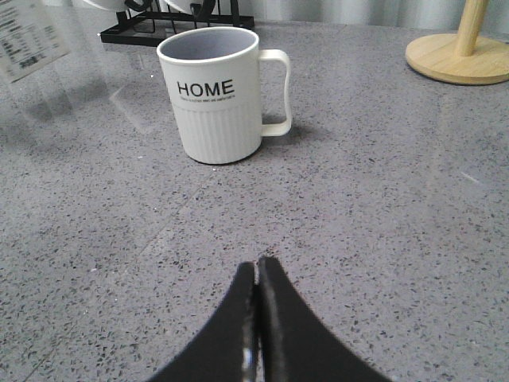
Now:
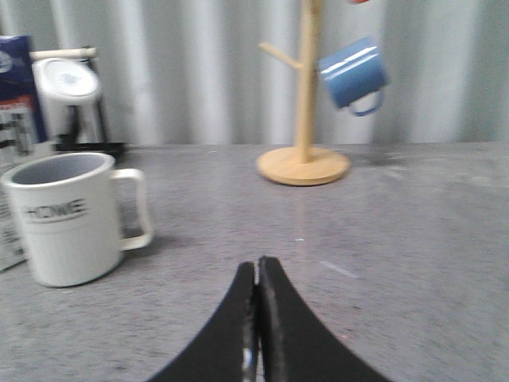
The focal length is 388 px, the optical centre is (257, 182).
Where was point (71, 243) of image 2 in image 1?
[221, 124]
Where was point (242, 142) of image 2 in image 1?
[381, 22]
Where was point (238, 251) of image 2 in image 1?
[380, 154]
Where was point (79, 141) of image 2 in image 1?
[213, 12]
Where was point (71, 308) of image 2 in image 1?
[218, 185]
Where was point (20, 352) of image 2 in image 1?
[178, 218]
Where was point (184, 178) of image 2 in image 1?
[318, 63]
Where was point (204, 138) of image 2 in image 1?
[337, 16]
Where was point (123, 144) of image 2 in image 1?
[253, 18]
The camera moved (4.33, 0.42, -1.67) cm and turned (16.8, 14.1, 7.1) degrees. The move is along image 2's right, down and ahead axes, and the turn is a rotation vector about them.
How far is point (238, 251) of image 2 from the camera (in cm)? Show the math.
Match in image 1: (380, 154)
Lens distortion: small
Corrected for the turn = (380, 154) rotated by (-16.8, -14.1, -7.1) degrees = (284, 259)
Parallax in x = 284 - 238 = 46 px
Pixels from centre = 284 - 257 = 27 px
Depth = (focal length · move right - pixels from centre · move ahead) / parallax = (388 · 4.33 - 27 · (-1.67)) / 46 = (1680.04 - (-45.09)) / 46 = 1725.13 / 46 = 37.5 cm
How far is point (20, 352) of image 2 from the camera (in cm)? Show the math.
Match in image 1: (178, 218)
Lens distortion: small
Corrected for the turn = (178, 218) rotated by (-16.8, -14.1, -7.1) degrees = (73, 367)
Parallax in x = 73 - 20 = 53 px
Pixels from centre = 73 - 257 = -184 px
Depth = (focal length · move right - pixels from centre · move ahead) / parallax = (388 · 4.33 - (-184) · (-1.67)) / 53 = (1680.04 - 307.28) / 53 = 1372.76 / 53 = 25.9 cm
